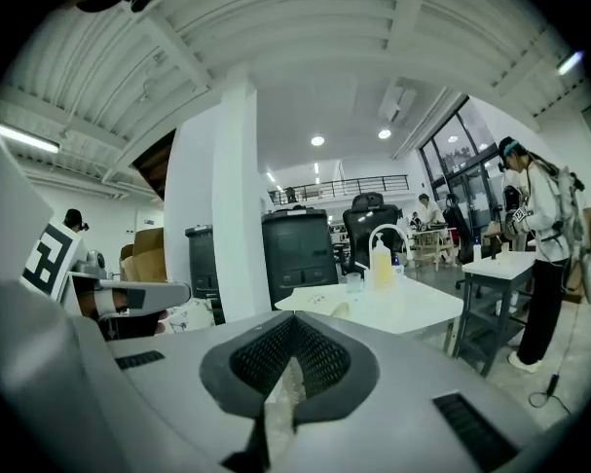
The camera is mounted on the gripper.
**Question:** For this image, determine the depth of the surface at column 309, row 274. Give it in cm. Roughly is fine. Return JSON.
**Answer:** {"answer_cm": 103}

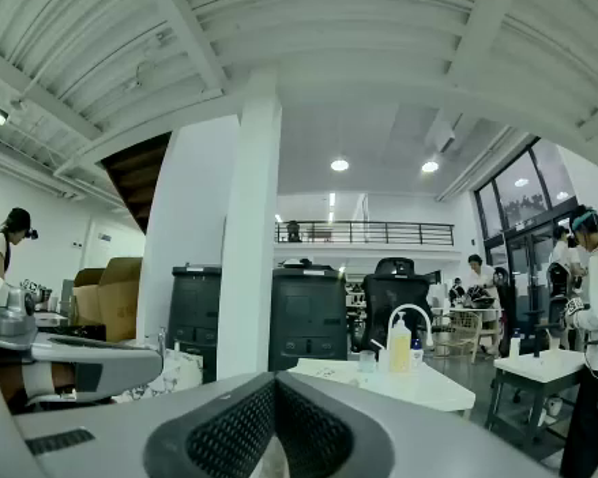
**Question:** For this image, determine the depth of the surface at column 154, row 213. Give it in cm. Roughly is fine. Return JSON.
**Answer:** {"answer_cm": 148}

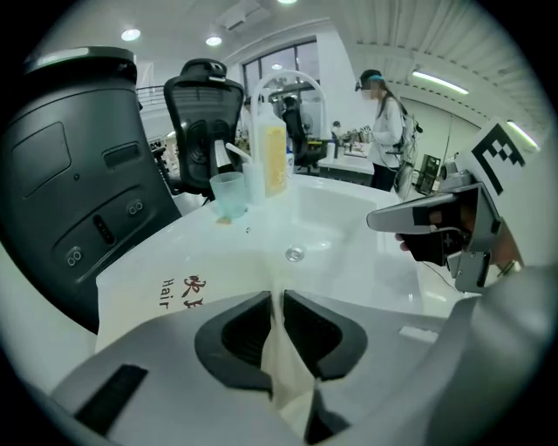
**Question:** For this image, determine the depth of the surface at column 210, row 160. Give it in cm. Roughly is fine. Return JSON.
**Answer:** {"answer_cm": 69}

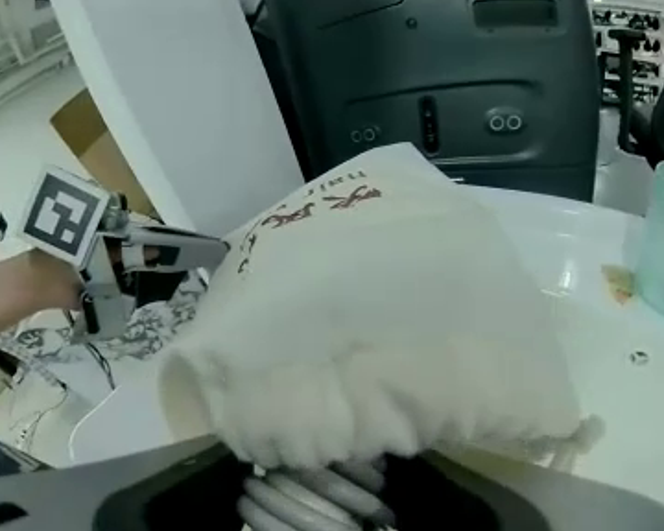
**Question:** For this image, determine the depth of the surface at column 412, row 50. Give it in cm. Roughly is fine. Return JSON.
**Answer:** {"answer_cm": 36}

